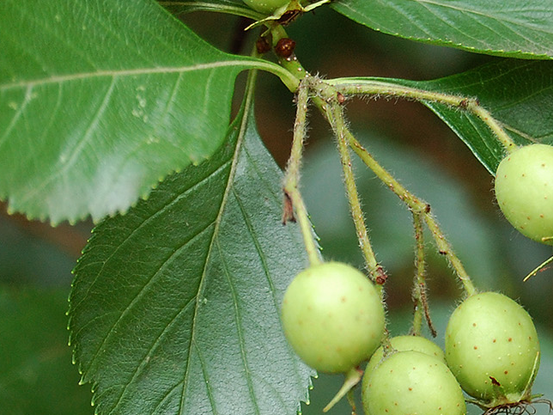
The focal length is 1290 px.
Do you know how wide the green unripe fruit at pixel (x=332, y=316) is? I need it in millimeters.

approx. 11 millimeters

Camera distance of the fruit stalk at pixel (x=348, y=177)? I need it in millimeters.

approx. 146 millimeters

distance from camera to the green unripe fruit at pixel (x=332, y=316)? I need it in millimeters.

approx. 133 millimeters

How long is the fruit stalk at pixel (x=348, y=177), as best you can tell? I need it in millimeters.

approx. 21 millimeters

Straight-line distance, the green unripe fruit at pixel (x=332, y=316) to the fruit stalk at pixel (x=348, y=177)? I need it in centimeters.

approx. 1.9 centimeters

